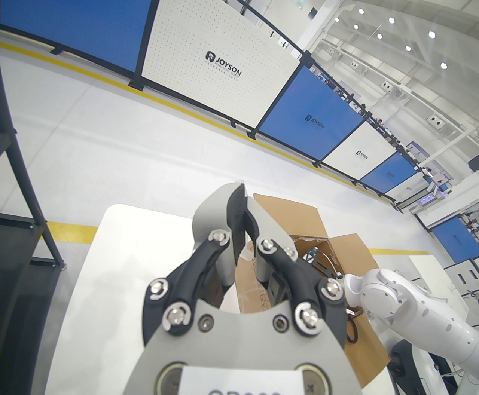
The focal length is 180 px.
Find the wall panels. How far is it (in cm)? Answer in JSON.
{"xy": [221, 70], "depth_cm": 185.2}
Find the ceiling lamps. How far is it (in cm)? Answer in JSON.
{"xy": [380, 35], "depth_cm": 394.7}
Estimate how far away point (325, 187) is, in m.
2.76
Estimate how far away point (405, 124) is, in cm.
424.3
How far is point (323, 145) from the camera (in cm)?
282.9
